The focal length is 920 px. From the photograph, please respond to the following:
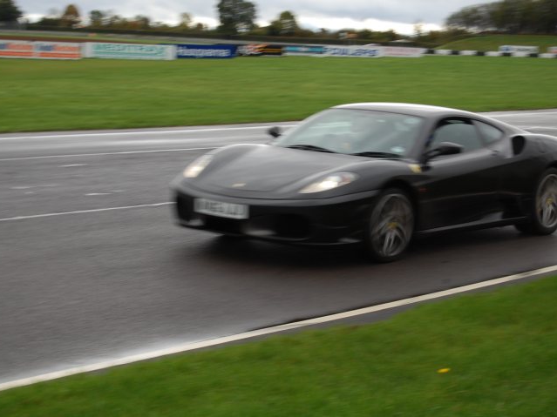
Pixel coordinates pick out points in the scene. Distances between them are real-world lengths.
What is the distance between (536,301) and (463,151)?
9.61ft

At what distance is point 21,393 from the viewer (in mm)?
4170

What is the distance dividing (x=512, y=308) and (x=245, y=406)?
249 cm

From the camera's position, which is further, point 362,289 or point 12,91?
point 12,91

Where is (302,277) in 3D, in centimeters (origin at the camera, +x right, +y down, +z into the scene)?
(19, 54, 726)

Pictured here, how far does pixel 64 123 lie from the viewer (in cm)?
2141

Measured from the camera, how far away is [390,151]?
8.23 metres

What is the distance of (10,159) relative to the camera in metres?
14.3

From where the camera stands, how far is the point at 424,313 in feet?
19.0

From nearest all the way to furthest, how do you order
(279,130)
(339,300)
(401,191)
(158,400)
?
(158,400) → (339,300) → (401,191) → (279,130)

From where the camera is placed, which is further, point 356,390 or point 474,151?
point 474,151

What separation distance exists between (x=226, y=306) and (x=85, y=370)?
1.69m

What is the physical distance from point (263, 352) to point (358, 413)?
1038 mm

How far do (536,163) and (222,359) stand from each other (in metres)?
5.53

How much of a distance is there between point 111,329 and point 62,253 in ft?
7.68

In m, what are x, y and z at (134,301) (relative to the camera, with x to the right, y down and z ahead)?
(-0.99, 0.64, 6.32)

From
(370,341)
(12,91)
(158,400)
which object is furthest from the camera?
(12,91)

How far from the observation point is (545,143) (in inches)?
373

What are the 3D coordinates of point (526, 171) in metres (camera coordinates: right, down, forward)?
(2.47, -0.36, 9.15)

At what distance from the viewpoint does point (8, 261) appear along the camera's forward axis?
24.4 feet

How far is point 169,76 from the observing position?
40.7m

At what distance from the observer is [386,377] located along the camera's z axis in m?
4.41
